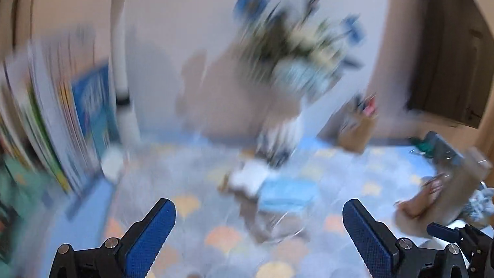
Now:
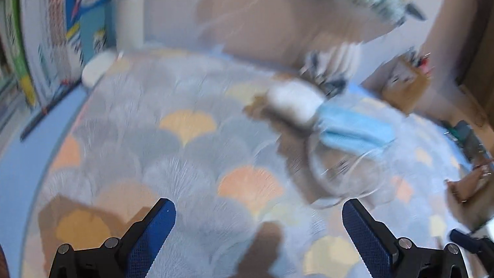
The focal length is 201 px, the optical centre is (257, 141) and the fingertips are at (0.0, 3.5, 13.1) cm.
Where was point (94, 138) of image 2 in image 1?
[128, 219]
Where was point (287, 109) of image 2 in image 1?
[241, 189]
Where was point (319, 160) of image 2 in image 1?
[262, 218]
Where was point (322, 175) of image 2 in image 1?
[263, 228]
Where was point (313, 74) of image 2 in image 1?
[265, 149]
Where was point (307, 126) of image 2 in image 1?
[255, 197]
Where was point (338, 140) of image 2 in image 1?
[271, 206]
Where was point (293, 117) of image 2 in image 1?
[245, 193]
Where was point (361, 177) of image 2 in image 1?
[287, 226]
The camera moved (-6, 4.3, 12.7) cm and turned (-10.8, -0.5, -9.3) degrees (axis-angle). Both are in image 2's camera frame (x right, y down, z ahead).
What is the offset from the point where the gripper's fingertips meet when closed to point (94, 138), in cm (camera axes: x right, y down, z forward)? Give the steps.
Same point in image 1: (128, 219)
Lens distortion: too large to triangulate
Depth ≈ 14.5 cm
Right of the camera ≈ -15.6 cm
Down from the camera ≈ -0.4 cm
From the fingertips = (right, down, depth) - fingertips = (-15.6, -0.4, 14.5) - (0.0, 3.5, 13.1) = (-15.6, -3.9, 1.4) cm
Between the fingers? no
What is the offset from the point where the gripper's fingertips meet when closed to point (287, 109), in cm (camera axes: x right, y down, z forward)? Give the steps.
Same point in image 1: (241, 189)
Lens distortion: small
With the camera's turn undone = (241, 189) rotated by (10.8, 0.5, 9.3) degrees = (239, 147)
Parallax in x = 239 - 287 = -48 px
Pixels from centre = 239 - 257 = -18 px
Depth = (focal length × move right - pixels from centre × move ahead) / parallax = (201 × (-6) - (-18) × 12.7) / (-48) = (-1206 - (-228.6)) / (-48) = -977.4 / (-48) = 20.4 cm
Right of the camera ≈ 3.1 cm
Down from the camera ≈ -3.4 cm
From the fingertips = (right, down, depth) - fingertips = (3.1, -3.4, 20.4) - (0.0, 3.5, 13.1) = (3.1, -6.9, 7.3) cm
Between the fingers? no
